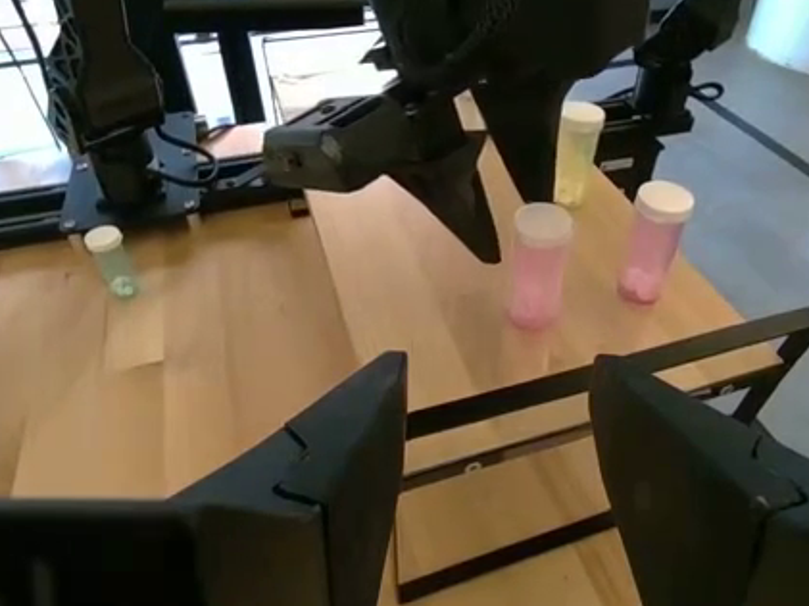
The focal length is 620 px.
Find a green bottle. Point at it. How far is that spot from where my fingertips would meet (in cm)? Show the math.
Where the fingertips would meet: at (503, 385), depth ≈ 11.0 cm
Green bottle: at (110, 256), depth ≈ 51.2 cm
Ahead = object depth - fingertip depth = 51.2 - 11.0 = 40.2 cm
Right of the fingertips ≈ -28.8 cm
Down from the fingertips ≈ -3.6 cm
Distance = √(ahead² + right² + down²) = √(40.2² + (-28.8)² + (-3.6)²) = 49.6 cm
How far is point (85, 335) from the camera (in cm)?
50.6
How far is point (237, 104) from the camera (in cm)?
158.8
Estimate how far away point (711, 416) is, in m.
0.080
